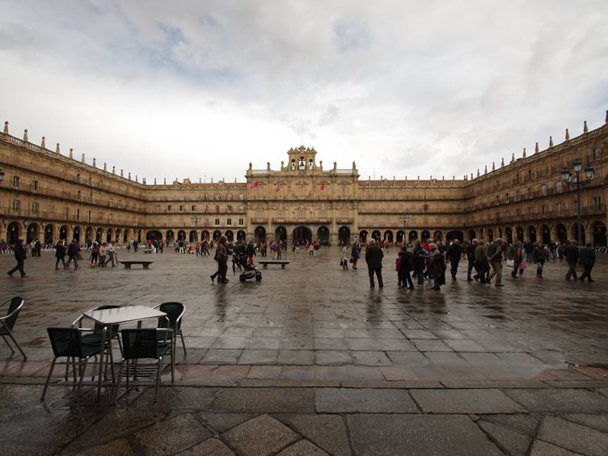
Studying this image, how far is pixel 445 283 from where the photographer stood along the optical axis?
1079cm

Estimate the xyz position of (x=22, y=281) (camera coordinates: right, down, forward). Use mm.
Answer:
(-8338, 1592, 10417)

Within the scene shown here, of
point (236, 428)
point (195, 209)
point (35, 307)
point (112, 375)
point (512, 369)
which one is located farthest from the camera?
point (195, 209)

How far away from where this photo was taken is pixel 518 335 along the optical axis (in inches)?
192

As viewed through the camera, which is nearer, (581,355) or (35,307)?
(581,355)

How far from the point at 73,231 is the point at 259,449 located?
158 feet

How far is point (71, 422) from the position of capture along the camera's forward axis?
2.66 m

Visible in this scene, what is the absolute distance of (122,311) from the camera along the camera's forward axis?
372cm

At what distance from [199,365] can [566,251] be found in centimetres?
1233

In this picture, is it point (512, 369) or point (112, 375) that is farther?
point (512, 369)

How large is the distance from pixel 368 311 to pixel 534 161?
39.8 metres

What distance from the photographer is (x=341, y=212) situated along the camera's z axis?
52.0 metres

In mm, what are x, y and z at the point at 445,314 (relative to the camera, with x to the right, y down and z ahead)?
(2522, 1531, 6240)

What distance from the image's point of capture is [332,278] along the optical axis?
459 inches

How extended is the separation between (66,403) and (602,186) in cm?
3658

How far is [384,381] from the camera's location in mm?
3352

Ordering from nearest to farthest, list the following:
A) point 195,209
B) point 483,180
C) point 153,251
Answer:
point 153,251 < point 483,180 < point 195,209

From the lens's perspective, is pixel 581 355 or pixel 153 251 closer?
pixel 581 355

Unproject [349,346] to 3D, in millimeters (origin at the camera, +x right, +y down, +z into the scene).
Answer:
(572, 1484, 4401)

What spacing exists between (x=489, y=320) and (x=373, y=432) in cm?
414

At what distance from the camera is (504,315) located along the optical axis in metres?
6.11

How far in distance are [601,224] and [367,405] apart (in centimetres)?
3686

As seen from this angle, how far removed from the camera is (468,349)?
4.31 meters
